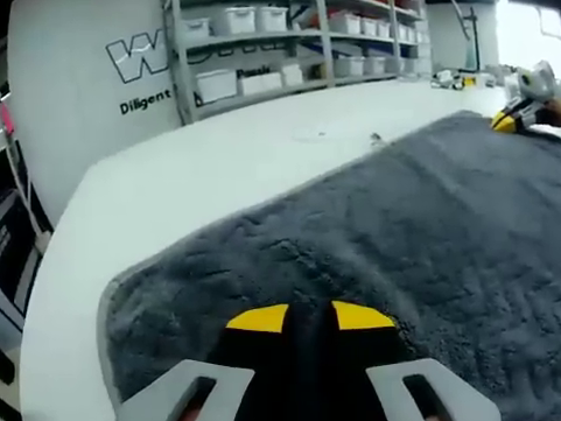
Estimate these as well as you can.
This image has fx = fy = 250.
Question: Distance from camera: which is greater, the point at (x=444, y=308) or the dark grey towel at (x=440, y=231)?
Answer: the dark grey towel at (x=440, y=231)

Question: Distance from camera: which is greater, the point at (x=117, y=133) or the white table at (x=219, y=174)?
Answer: the point at (x=117, y=133)

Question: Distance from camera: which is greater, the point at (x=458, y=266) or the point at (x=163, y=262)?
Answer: the point at (x=163, y=262)

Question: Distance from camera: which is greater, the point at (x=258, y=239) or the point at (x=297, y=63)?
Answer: the point at (x=297, y=63)

